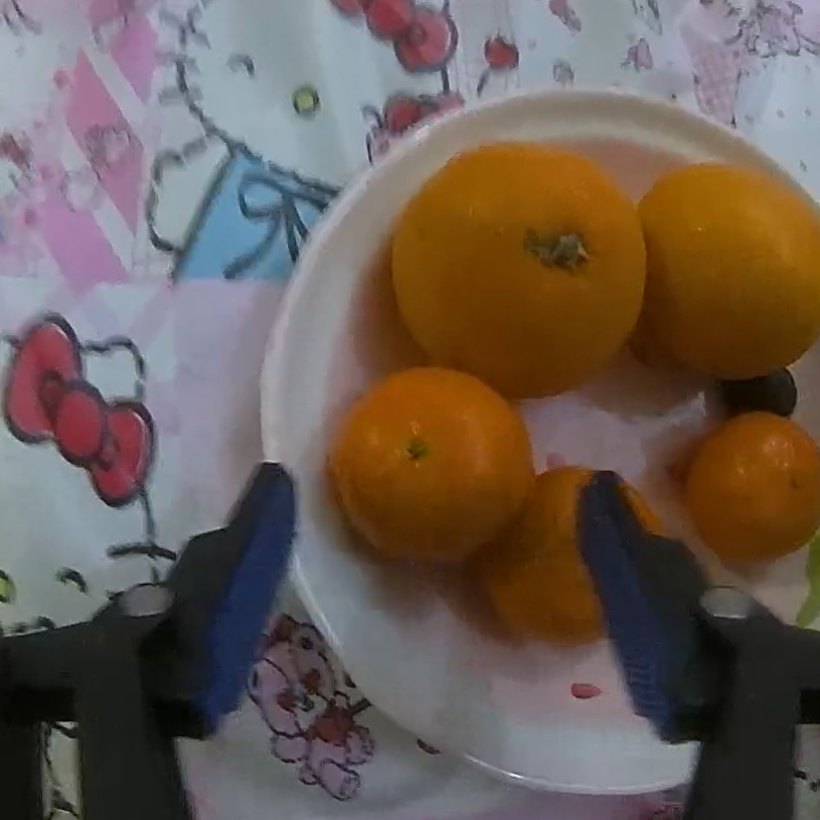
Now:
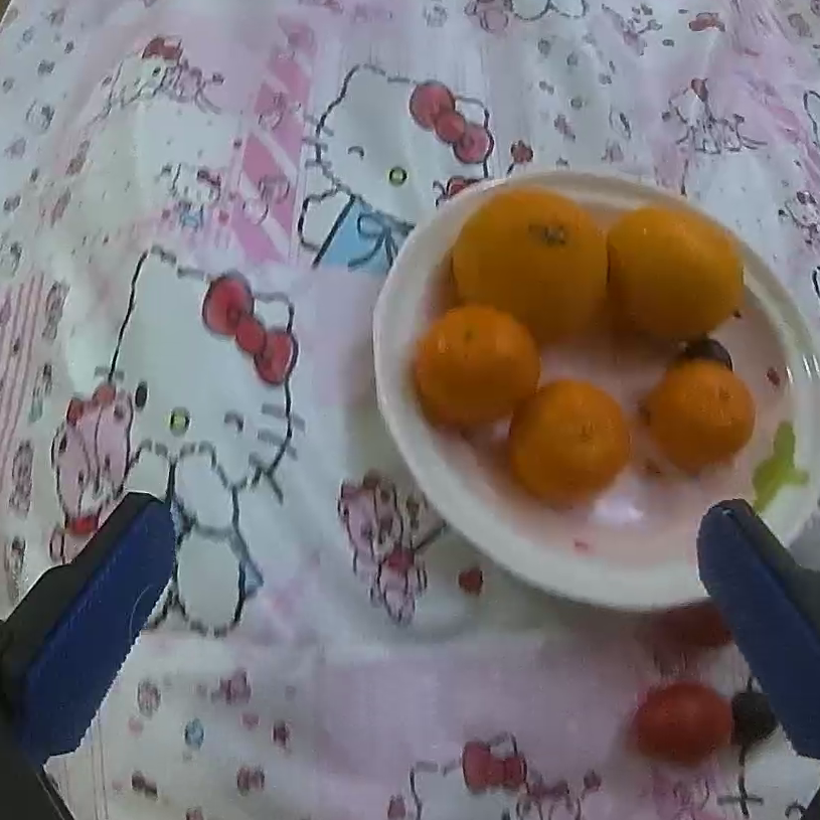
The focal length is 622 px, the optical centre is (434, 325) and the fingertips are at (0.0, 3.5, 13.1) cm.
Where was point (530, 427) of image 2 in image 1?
[518, 560]
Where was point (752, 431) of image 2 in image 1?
out of view
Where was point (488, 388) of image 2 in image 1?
[453, 525]
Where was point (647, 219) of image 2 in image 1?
[699, 193]
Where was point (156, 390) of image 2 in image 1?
out of view
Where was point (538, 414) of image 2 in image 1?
[530, 539]
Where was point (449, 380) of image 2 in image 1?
[389, 514]
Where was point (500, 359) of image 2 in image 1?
[471, 482]
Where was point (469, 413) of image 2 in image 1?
[423, 553]
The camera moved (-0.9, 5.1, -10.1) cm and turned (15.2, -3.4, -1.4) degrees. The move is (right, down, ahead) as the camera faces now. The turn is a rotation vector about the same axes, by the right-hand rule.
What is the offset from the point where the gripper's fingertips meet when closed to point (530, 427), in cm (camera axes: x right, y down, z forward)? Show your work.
Same point in image 1: (518, 560)
Lens distortion: small
With the camera's turn undone = (518, 560) rotated by (-15.2, 3.4, 1.4) degrees = (563, 782)
Shift in y = 782 - 427 = 355 px
Pixels from centre = 782 - 325 = 457 px
Depth = (focal length * move down - pixels from centre * move ahead) / shift = (622 * 5.1 - 457 * (-10.1)) / 355 = (3172.2 - (-4615.7)) / 355 = 7787.9 / 355 = 21.9 cm
Right of the camera = (x - centre x) * depth / focal length = (530 - 434) * 21.9 / 622 = 3.4 cm
Down from the camera = (y - centre y) * depth / focal length = (427 - 325) * 21.9 / 622 = 3.6 cm
Offset = (right, down, depth) - fingertips = (3.4, 3.6, 21.9) - (0.0, 3.5, 13.1) = (3.4, 0.1, 8.8) cm
Between the fingers? no
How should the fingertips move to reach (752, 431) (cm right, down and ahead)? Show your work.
Same point in image 1: out of view, so can't triangulate
Depth: about 22.0 cm
Right of the camera: about 12.6 cm
Down from the camera: about 4.2 cm
Offset = (right, down, depth) - fingertips = (12.6, 4.2, 22.0) - (0.0, 3.5, 13.1) = (12.6, 0.7, 8.9) cm
Between the fingers? no
